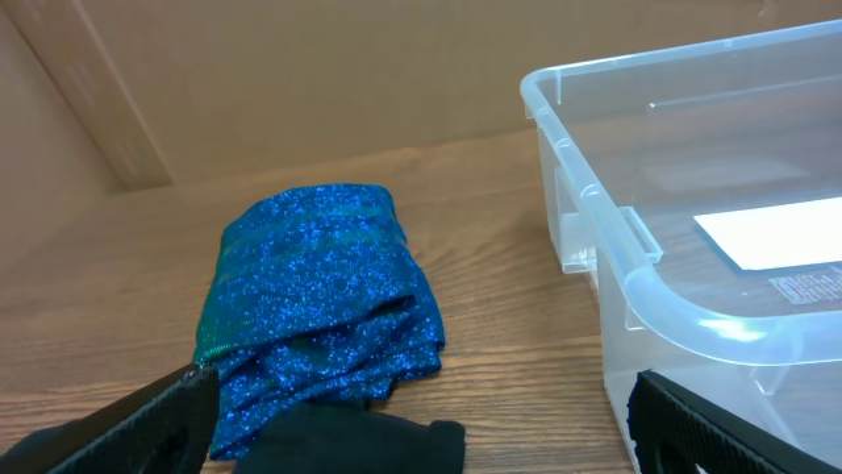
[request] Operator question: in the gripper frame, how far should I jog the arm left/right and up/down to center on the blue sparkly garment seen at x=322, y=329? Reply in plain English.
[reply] In the tool frame, pointing the fingers straight at the blue sparkly garment seen at x=322, y=329 calls for a shift of 6.2 cm to the left and 9.6 cm down.
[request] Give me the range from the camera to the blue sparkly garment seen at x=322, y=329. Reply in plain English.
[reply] 26.5 cm.
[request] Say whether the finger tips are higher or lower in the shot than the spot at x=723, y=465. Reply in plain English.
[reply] In the shot, the finger tips appear higher than the spot at x=723, y=465.
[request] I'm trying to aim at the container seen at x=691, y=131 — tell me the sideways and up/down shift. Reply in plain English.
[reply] 21.3 cm to the right and 0.1 cm up to line up with the container seen at x=691, y=131.
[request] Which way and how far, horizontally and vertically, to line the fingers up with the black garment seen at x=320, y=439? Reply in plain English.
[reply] Move 5.3 cm to the left and 12.2 cm down to align with the black garment seen at x=320, y=439.
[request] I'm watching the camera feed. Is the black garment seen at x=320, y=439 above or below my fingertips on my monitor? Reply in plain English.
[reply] In the photo, the black garment seen at x=320, y=439 is below the fingertips.
